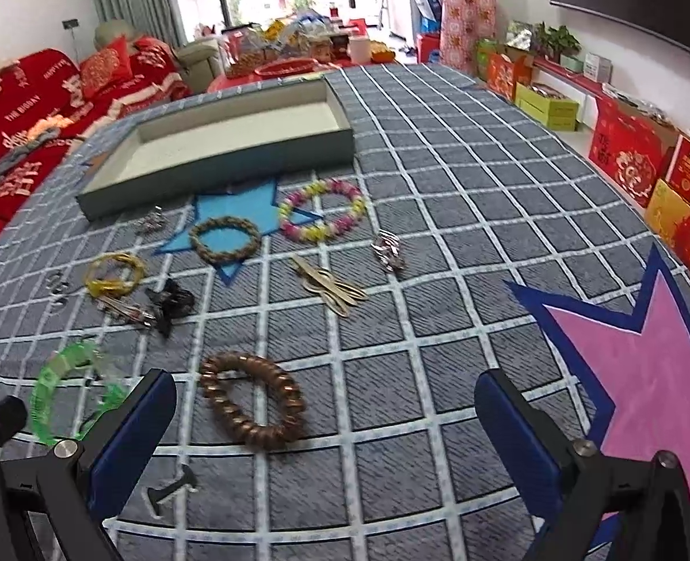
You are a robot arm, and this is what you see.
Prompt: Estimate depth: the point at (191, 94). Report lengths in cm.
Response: The camera sees the point at (191, 94) at a depth of 221.4 cm.

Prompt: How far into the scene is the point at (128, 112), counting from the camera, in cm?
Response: The point at (128, 112) lies at roughly 139.1 cm from the camera.

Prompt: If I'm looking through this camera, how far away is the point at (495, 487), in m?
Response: The camera sees the point at (495, 487) at a depth of 0.124 m.

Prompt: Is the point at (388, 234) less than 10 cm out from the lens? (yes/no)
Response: No

